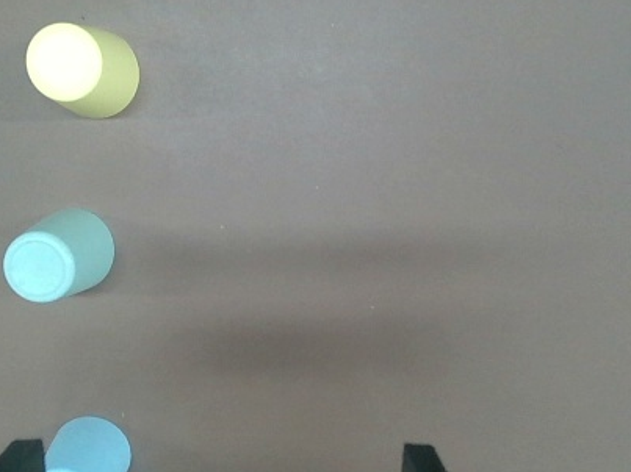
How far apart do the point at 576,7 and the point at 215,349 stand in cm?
43.4

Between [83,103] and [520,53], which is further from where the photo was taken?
[520,53]

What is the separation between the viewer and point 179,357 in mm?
554

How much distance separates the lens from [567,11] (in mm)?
528

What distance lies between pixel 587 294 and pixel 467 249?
120mm

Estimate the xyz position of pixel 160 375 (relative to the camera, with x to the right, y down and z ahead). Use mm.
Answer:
(-145, 131, 555)

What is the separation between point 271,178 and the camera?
0.534 m

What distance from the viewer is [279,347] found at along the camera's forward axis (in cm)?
55.8

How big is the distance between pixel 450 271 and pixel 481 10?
0.227 m

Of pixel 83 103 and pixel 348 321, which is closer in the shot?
pixel 83 103

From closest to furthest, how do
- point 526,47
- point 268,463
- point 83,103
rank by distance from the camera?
point 83,103
point 526,47
point 268,463

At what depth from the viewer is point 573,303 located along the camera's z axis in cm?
56.9

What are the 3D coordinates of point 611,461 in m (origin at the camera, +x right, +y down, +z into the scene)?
(0.281, 0.216, 0.595)

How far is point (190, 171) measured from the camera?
1.734 ft

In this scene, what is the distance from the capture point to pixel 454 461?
585 millimetres

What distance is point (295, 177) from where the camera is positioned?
21.07 inches

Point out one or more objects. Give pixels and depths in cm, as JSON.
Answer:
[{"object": "cups", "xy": [60, 261], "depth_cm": 44.8}]

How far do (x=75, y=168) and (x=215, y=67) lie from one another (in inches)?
5.97
